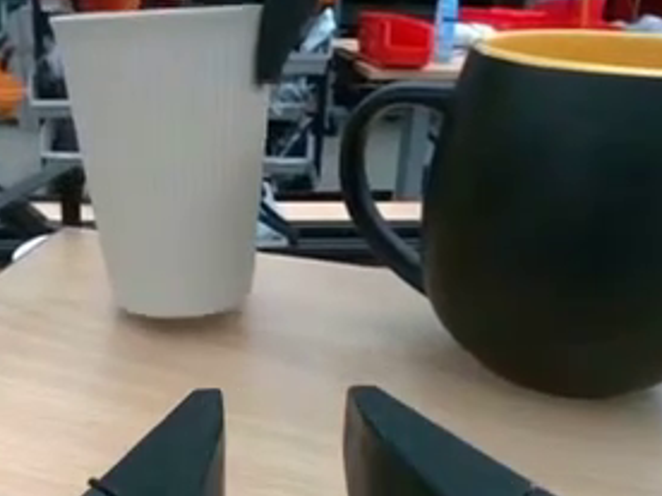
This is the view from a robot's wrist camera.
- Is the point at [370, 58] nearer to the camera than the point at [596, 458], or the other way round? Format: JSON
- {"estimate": "point at [596, 458]"}
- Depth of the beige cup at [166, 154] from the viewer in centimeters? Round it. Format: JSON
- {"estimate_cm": 26}
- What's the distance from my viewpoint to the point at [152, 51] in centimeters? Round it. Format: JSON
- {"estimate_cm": 24}
